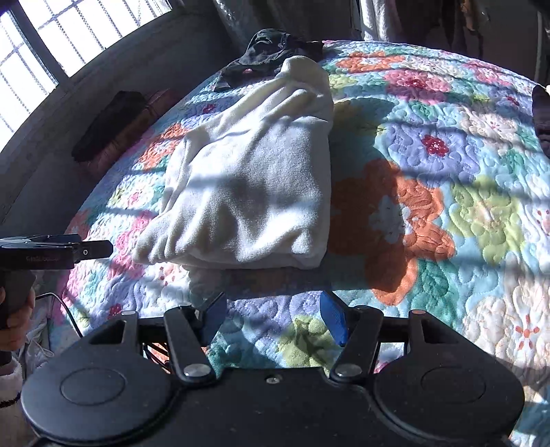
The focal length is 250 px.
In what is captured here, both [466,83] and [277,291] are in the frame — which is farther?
[466,83]

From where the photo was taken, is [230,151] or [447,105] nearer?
[230,151]

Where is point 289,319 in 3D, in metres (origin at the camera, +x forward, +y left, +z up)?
(0.263, -0.019, -0.086)

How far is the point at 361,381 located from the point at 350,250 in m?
0.237

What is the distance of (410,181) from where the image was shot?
296mm

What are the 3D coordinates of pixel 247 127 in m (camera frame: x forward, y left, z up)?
(0.368, 0.038, 0.171)

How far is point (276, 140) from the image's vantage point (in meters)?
0.289

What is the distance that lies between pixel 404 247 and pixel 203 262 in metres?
0.242

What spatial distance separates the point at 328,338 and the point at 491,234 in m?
0.231

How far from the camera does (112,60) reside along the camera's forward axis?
28.88 inches

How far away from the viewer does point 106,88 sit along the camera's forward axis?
2.510ft

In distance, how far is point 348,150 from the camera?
0.360 metres

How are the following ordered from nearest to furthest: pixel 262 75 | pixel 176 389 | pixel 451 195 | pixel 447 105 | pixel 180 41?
pixel 176 389, pixel 451 195, pixel 447 105, pixel 262 75, pixel 180 41

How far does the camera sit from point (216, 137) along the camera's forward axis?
1.316ft

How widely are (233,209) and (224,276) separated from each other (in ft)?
0.321

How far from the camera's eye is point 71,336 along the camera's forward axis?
0.377 m

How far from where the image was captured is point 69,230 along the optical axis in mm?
580

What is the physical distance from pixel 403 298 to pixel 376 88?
1.387 ft

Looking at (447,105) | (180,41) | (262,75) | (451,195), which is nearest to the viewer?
(451,195)

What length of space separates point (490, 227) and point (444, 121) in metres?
0.216

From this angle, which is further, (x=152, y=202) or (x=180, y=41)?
(x=180, y=41)

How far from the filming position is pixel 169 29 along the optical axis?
83.2 cm

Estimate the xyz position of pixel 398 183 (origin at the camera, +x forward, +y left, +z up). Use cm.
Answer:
(30.2, -16.6, 7.2)
